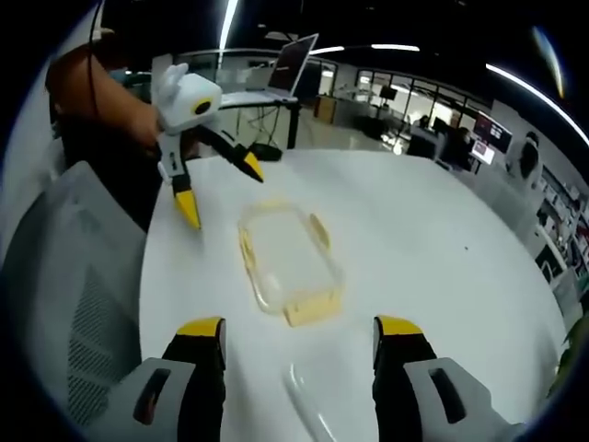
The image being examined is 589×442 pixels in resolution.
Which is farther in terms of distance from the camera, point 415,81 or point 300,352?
point 415,81

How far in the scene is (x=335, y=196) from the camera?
1.269 feet

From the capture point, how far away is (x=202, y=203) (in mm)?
318

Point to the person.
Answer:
(102,91)

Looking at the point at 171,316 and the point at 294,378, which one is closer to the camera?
the point at 294,378

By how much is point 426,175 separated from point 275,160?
1.931 feet

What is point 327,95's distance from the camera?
4620 millimetres

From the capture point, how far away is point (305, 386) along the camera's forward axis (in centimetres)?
13.8

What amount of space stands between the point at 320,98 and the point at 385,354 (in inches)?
207.91

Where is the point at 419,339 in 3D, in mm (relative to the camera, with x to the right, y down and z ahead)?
(60, 56, 71)

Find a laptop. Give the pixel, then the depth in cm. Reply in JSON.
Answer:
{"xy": [290, 65], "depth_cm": 50.0}

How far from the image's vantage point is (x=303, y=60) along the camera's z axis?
42.6cm

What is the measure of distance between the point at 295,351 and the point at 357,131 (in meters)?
5.04

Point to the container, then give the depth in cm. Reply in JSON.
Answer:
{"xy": [290, 258], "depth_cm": 25.4}

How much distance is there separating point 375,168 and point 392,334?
0.56 m

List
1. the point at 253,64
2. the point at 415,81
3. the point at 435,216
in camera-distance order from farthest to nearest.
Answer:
1. the point at 253,64
2. the point at 415,81
3. the point at 435,216

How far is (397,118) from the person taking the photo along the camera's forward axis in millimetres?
3784

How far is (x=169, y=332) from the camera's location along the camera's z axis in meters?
0.15

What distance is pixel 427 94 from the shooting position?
3.29 m

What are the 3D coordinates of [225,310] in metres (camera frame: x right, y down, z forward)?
(-0.077, 0.091, 0.187)
